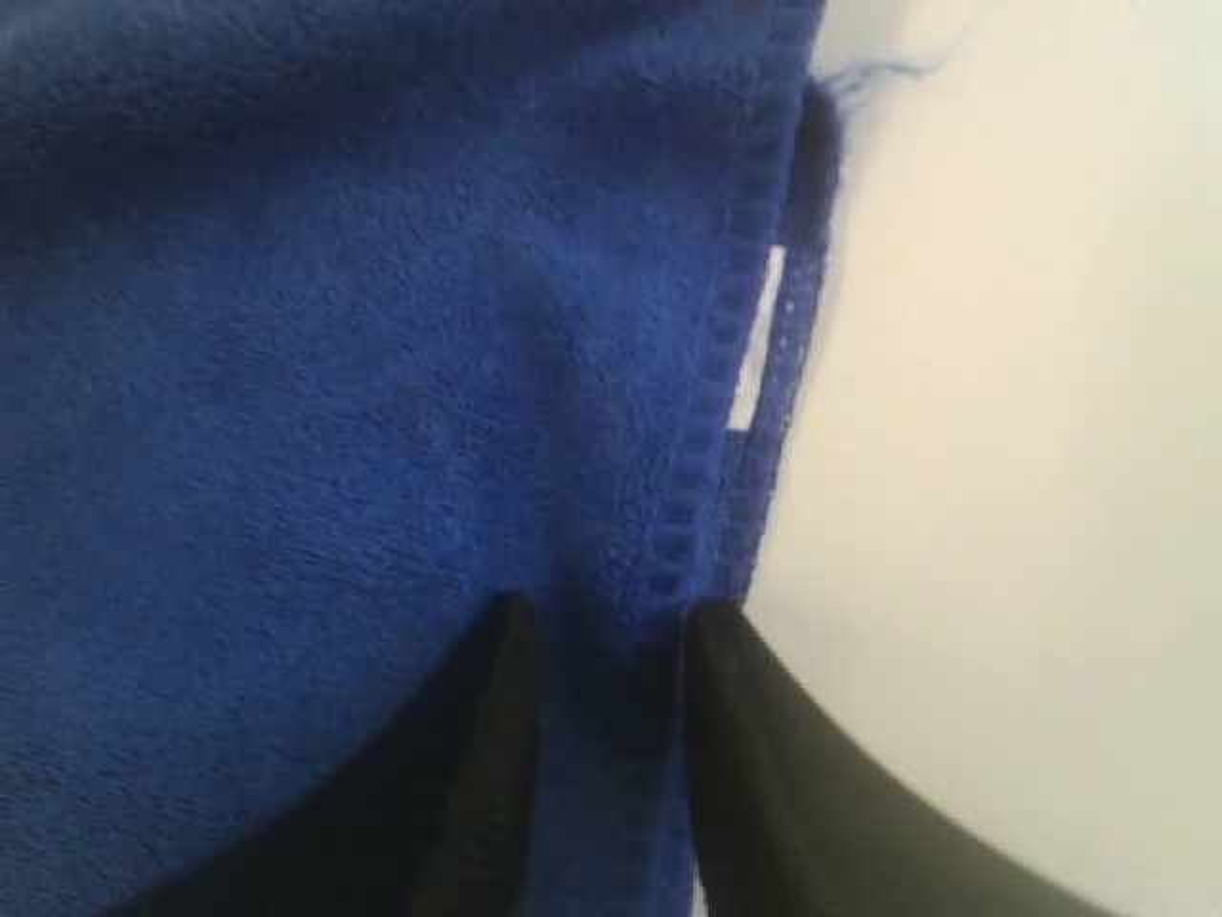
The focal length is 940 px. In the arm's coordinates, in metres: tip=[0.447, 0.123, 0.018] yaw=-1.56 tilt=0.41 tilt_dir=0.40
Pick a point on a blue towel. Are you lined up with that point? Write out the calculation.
Blue towel: at (379, 285)
Spot straight below the gripper: (611, 653)
Error right in the image ≈ -0.034 m
Error up in the image ≈ 0.049 m
Image right, in the arm's axes = (cos(yaw), sin(yaw)) = (cos(-1.56), sin(-1.56)) = (0.011, -1.000)
Image up, in the arm's axes = (-sin(yaw), cos(yaw)) = (1.000, 0.011)
Move = error right × image right + error up × image up = -0.034 × (0.011, -1.000) + 0.049 × (1.000, 0.011) = (0.049, 0.035) m
Target = tip + move = (0.447, 0.123) + (0.049, 0.035) = (0.496, 0.158) m
Distance to move = √(0.049² + 0.035²) = 0.060 m
Lined up (within 0.02 m)? 0.060 ≥ 0.02, so no
